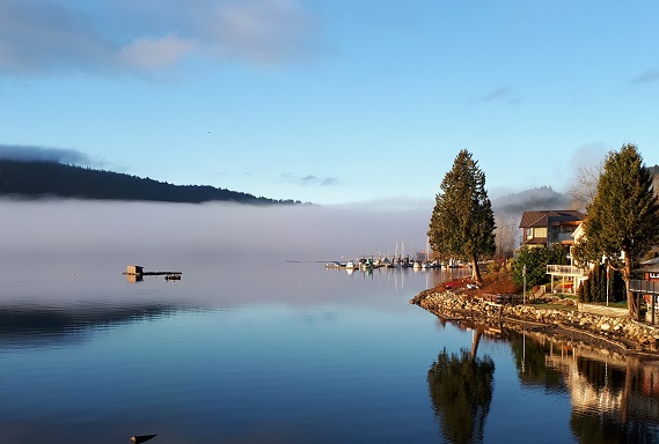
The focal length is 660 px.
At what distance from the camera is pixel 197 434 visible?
32680 mm

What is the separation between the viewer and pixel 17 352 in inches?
2238

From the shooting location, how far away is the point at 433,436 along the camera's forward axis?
33.1 metres

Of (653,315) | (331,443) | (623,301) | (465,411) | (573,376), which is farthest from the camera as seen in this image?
(623,301)

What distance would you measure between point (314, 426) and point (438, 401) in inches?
394

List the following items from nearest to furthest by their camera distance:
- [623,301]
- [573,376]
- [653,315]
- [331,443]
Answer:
[331,443], [573,376], [653,315], [623,301]

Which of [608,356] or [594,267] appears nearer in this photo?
[608,356]

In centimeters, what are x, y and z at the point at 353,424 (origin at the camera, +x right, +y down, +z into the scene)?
(129, 1093, 3508)

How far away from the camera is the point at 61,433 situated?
32490 millimetres

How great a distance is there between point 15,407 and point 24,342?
26.6 metres

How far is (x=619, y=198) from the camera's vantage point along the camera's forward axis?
216 ft

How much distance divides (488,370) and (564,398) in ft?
33.7

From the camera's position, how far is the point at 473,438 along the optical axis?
32867 mm

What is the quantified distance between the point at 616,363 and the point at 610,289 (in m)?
25.1

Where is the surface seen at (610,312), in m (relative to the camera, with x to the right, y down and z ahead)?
(28.04, 9.13, 67.02)

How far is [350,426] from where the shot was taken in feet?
114

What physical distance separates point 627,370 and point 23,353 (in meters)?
49.2

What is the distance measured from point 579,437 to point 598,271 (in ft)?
150

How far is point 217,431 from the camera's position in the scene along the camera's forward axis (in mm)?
33106

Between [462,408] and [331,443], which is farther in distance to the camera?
[462,408]

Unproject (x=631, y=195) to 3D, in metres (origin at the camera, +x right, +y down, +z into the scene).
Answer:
(29.22, -2.47, 65.57)

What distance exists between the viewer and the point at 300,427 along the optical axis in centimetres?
3418

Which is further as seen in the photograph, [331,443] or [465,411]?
[465,411]
